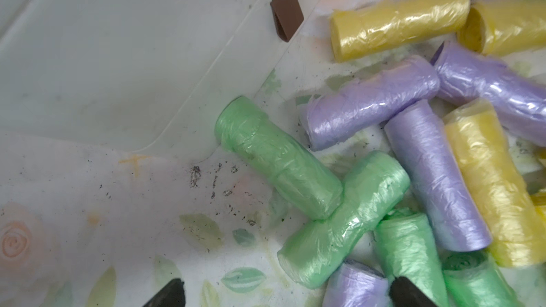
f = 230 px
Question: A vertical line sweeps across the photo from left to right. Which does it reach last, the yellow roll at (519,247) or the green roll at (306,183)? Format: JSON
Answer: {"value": "the yellow roll"}

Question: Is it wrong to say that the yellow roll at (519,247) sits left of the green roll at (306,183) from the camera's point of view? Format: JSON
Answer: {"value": "yes"}

